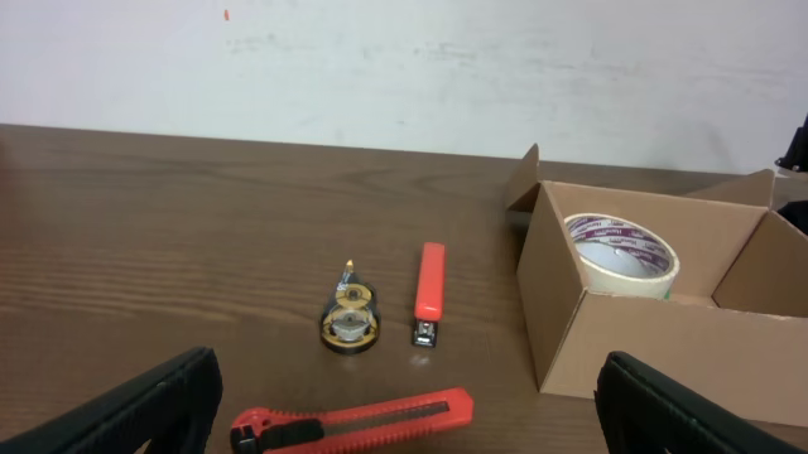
> Forward distance along the approach axis, fingertips to the box located at (720, 336)?
114 millimeters
> Before grasping the box located at (720, 336), does the gripper need to go left? Write 1 for yes and 0 for no.
0
